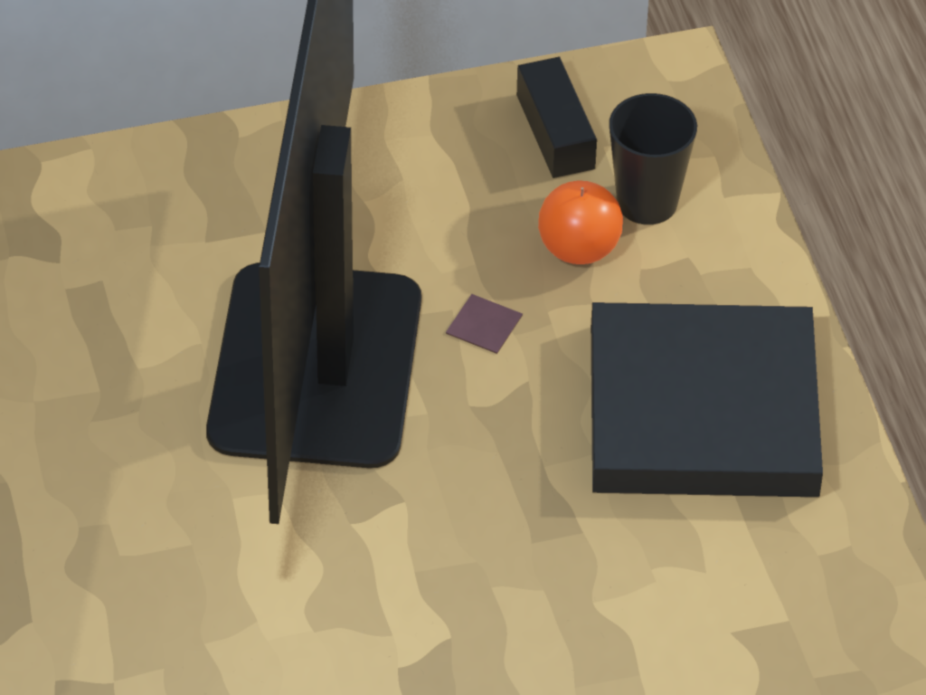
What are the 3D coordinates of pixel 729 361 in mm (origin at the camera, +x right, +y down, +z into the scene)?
(233, 12, 3270)

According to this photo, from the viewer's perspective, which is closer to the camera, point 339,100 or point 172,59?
point 339,100

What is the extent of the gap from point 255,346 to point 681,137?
1.428 ft

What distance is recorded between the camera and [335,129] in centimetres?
310.5

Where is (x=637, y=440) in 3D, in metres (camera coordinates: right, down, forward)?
(0.149, 0.079, 3.211)

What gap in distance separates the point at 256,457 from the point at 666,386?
360 mm

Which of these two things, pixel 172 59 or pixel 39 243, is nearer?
pixel 39 243

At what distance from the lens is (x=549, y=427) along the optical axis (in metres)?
3.263

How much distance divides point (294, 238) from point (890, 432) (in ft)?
4.085

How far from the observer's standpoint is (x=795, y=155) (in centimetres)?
432.8

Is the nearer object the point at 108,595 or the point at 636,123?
the point at 108,595

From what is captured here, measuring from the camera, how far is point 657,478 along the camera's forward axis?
320.0 cm

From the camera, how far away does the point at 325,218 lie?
10.216 ft

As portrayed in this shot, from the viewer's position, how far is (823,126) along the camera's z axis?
435.8 cm

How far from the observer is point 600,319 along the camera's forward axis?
3.299m

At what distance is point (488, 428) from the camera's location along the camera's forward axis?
3262mm

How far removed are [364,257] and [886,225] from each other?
104.1 cm
